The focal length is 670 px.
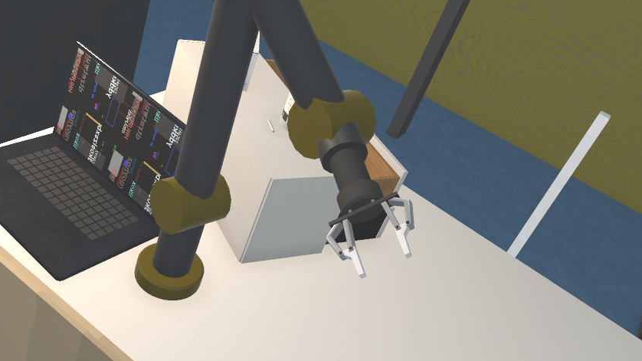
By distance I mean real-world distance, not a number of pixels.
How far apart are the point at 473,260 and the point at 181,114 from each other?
76.6cm

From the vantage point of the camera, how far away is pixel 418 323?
136.8 centimetres

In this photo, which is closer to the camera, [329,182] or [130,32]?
[329,182]

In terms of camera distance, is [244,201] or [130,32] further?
[130,32]

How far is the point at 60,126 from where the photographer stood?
1.416 metres

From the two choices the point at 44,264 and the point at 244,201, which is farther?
the point at 244,201

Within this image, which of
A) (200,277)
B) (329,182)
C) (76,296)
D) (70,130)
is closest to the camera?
(76,296)

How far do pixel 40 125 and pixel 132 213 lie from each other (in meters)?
0.800

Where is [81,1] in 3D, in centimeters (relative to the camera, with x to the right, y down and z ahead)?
(-64.4, -48.0, 180.8)

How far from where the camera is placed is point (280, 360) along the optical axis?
1.170 meters

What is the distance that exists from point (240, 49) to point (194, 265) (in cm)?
45.3

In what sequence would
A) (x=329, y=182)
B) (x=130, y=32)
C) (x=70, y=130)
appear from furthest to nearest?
(x=130, y=32), (x=70, y=130), (x=329, y=182)

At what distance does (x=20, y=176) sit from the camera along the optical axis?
1.294 m

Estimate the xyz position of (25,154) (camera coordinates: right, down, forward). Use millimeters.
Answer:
(-592, -52, 1350)

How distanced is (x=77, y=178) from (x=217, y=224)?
0.292 meters

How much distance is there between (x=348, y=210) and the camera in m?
0.909

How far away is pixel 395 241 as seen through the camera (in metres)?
1.566

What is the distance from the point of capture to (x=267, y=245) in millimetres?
1332

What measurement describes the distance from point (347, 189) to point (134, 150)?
57.0 cm

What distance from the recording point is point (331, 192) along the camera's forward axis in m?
1.321

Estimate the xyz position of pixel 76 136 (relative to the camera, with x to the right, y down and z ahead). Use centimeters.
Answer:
(-50.6, -9.0, 139.5)

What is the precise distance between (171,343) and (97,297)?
15.1 centimetres

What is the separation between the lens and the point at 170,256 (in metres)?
1.160
